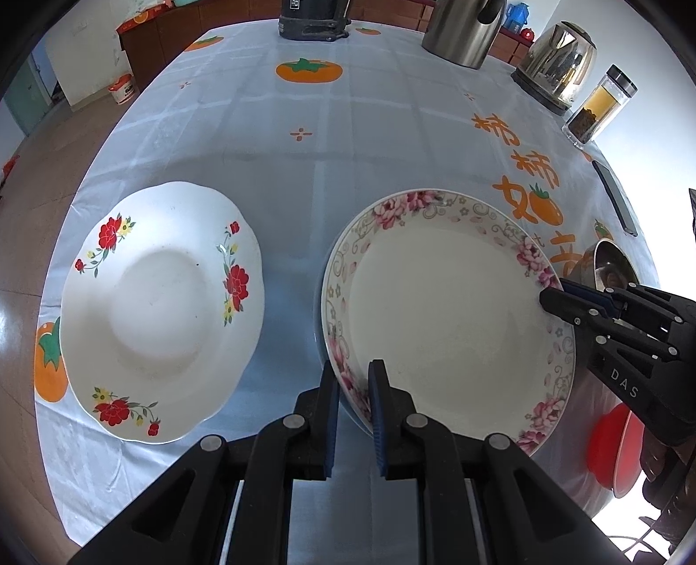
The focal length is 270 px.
Estimate the distance that separates point (500, 107) and point (280, 335). (in cm)
I'd say 45.4 cm.

Who is nearer to the camera, point (405, 324) or point (348, 363)?
Pretty sure it's point (348, 363).

Please report the distance between the lens and point (430, 302). (in cm)
It's roughly 16.1 cm from the lens.

the depth at point (280, 335), in cm?
Close to 16.4 cm.

